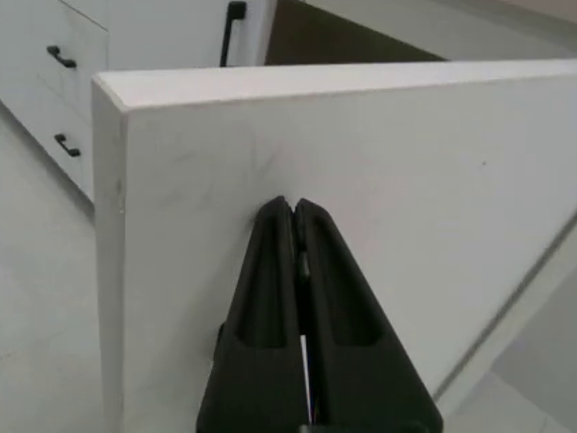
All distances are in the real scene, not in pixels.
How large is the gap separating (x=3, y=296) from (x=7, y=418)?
0.29 meters

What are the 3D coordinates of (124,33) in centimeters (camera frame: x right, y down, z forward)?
(-31.9, -35.4, 84.4)

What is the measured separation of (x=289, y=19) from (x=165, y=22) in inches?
10.76

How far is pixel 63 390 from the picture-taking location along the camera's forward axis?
0.77 m

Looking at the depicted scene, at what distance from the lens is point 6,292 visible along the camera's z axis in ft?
3.01

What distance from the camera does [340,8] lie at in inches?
18.84

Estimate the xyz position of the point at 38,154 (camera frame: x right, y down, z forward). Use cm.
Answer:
(-78.3, -19.2, 133.8)

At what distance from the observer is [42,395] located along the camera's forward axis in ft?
2.48

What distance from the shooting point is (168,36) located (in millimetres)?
734

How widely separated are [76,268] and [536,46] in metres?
0.97

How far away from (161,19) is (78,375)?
25.90 inches

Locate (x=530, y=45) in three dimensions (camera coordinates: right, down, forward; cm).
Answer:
(19.8, -14.0, 37.7)

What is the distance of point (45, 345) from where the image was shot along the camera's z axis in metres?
0.83

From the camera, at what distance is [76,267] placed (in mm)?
1003

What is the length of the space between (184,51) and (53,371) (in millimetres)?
628

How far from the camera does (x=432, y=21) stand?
1.382 feet

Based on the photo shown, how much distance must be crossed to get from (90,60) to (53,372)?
641 millimetres

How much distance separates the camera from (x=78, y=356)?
0.83 meters
